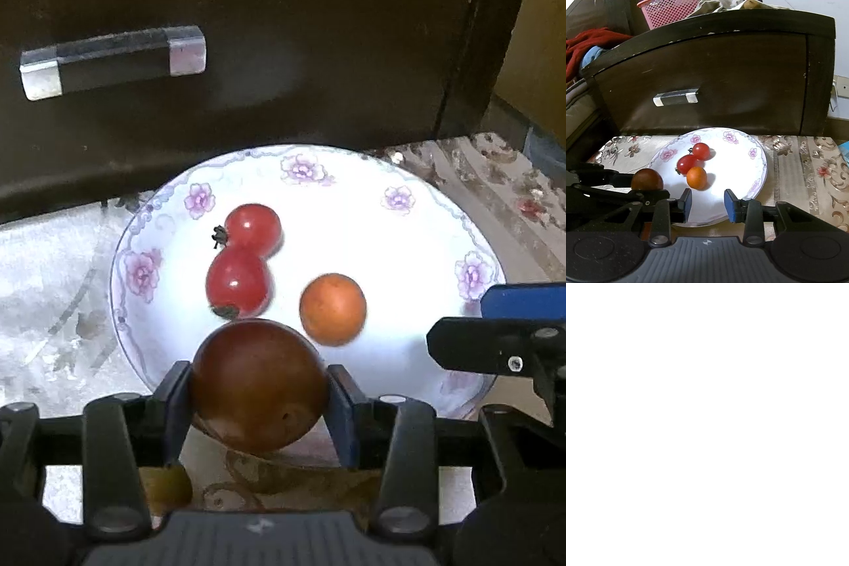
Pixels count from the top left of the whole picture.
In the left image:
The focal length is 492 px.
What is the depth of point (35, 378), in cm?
20.3
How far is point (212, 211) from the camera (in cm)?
26.0
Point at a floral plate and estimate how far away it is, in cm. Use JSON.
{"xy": [467, 230], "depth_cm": 23.7}
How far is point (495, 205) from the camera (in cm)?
30.3
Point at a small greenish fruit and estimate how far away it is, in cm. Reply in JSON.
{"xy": [168, 488], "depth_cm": 16.1}
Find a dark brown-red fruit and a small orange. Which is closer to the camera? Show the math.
Dark brown-red fruit: at (259, 383), depth ≈ 12.5 cm
Small orange: at (332, 308), depth ≈ 21.0 cm
Compare the depths: 12.5 < 21.0
Closer to the camera: dark brown-red fruit
